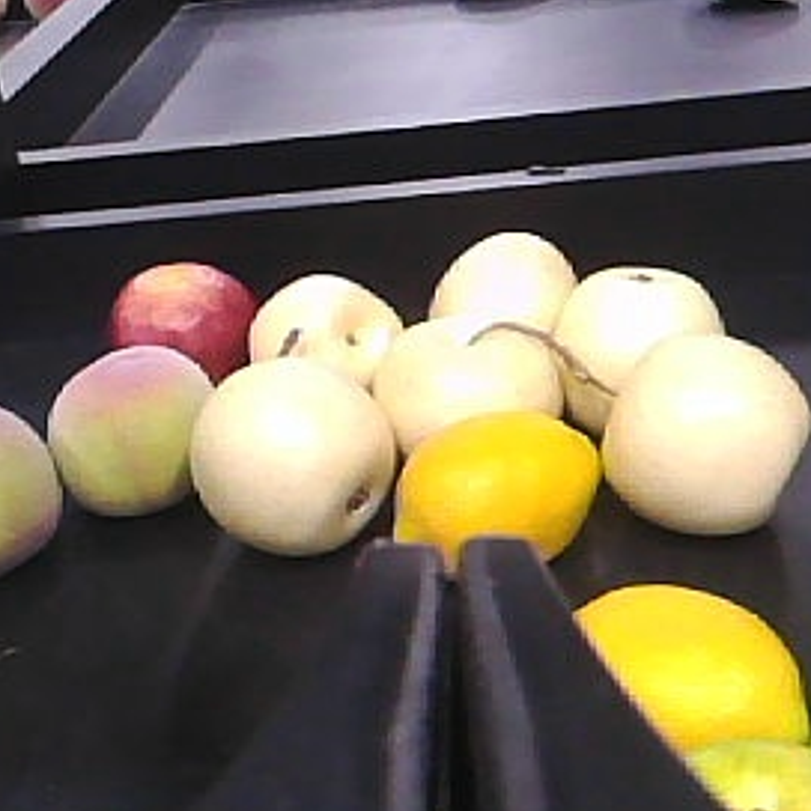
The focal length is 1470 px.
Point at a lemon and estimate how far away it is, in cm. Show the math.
Position in the image: (499, 475)
Opposite edges: (398, 492), (597, 480)
Span in pixels = sqrt((597 - 398)^2 + (492 - 480)^2) = 199 px
Physical span ≈ 8.0 cm
Distance from the camera = focal length * physical span / span in pixels = 1470 * 8.0 / 199 = 59.1 cm
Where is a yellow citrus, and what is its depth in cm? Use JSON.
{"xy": [705, 669], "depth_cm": 44.7}
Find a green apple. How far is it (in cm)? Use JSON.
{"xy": [797, 797], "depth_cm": 37.9}
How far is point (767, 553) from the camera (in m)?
0.58
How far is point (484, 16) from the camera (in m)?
1.40
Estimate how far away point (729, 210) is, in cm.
80.5
